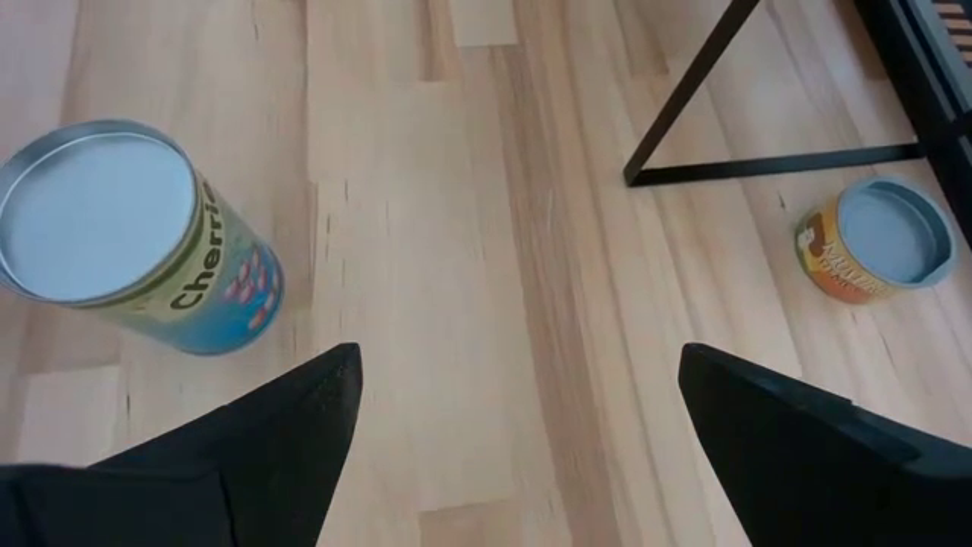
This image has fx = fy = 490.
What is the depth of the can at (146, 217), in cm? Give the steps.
True size ≈ 6.5 cm
Opposite edges: (111, 321), (173, 141)
Size in the image = √((173 - 111)² + (321 - 141)²) = 190 px
Depth = focal length × true size / size in the image = 490 × 6.5 / 190 = 16.8 cm
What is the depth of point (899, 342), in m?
0.27
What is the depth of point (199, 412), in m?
0.23
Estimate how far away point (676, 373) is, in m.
0.26
